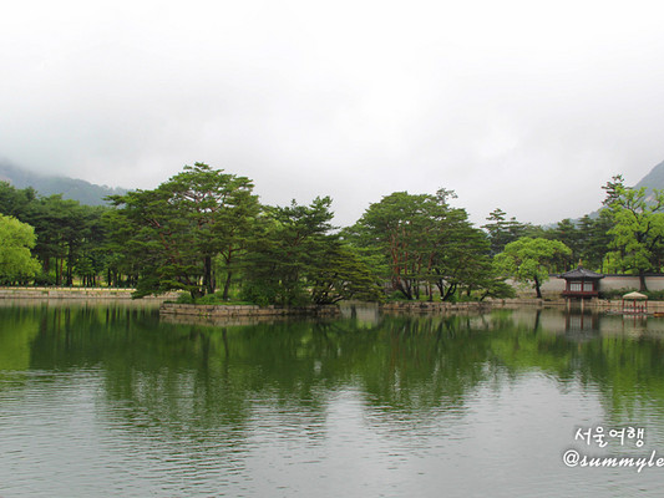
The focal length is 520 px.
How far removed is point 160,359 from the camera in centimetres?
1758

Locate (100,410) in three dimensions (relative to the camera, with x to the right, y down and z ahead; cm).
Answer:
(-490, 342, 1112)

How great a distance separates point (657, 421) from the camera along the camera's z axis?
423 inches

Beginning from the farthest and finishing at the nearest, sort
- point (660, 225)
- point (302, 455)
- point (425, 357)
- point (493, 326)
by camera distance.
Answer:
point (660, 225), point (493, 326), point (425, 357), point (302, 455)

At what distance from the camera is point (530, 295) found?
63110mm

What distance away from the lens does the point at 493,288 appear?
50676 mm

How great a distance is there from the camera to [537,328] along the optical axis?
104 feet

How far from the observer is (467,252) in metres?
48.5

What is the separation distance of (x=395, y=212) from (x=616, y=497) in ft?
140

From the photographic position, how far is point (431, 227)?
5041cm

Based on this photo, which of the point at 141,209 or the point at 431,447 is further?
the point at 141,209

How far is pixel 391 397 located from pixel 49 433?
7.31 metres

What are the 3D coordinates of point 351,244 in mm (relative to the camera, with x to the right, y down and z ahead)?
(2026, -436, 52248)

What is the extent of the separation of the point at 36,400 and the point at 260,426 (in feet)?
18.0

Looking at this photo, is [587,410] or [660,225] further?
[660,225]

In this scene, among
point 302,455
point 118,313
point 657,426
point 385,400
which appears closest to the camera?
point 302,455

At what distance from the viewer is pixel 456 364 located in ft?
58.3

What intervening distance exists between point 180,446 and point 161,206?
31114mm

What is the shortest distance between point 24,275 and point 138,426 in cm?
5572

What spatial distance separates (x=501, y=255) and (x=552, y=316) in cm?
2085

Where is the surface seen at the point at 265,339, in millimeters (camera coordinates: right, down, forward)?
(-3001, 4120, 23763)

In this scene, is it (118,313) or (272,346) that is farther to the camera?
(118,313)

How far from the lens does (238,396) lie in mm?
12422
